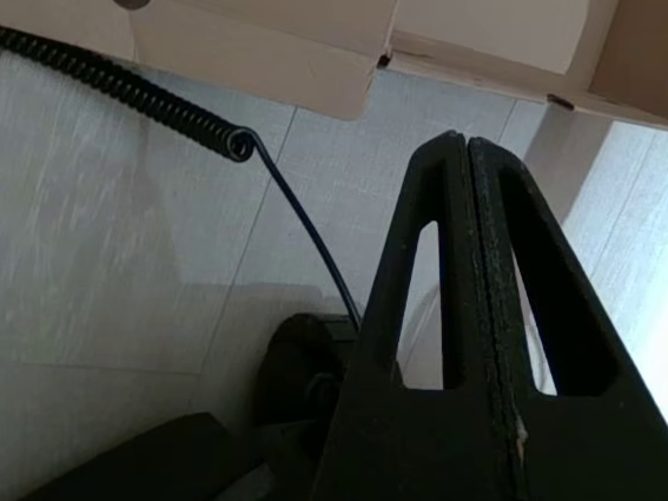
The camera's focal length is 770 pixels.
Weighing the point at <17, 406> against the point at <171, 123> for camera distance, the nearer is the point at <171, 123>.
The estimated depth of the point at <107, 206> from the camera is 0.579 m.
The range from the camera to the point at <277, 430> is 0.489 m.
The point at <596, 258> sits 0.824 m from the camera.
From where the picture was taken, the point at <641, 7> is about 0.656 m away.
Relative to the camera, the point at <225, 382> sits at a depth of 0.685 m.
